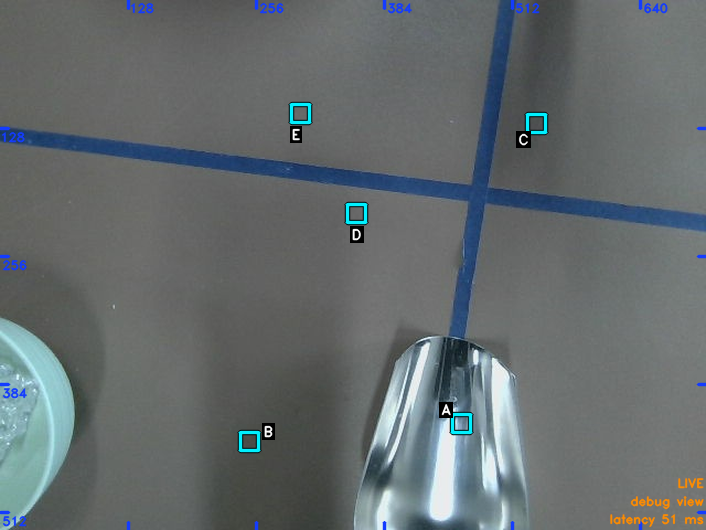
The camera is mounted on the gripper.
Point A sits 297 millimeters from the camera.
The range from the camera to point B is 332 millimeters.
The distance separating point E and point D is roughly 72 millimeters.
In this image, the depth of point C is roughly 310 millimeters.
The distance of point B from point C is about 270 millimeters.
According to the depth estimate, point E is 319 millimeters from the camera.
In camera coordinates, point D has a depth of 320 millimeters.
